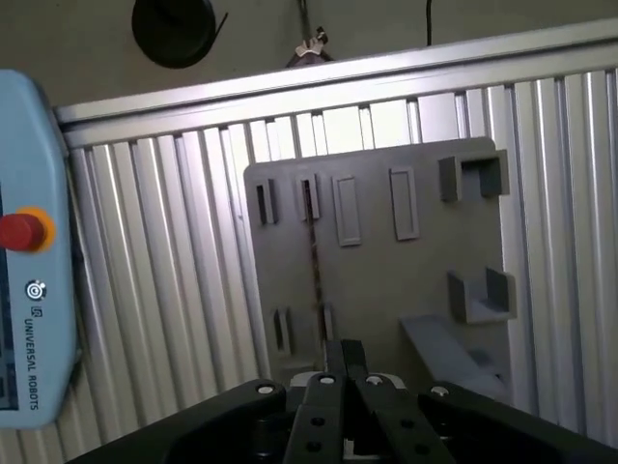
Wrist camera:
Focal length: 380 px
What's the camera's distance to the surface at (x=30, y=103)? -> 0.290 meters
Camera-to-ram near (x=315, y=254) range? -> 0.319 meters
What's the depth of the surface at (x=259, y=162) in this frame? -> 0.314 meters
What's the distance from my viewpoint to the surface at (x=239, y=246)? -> 0.331 meters
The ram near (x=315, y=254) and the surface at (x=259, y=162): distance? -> 0.089 meters
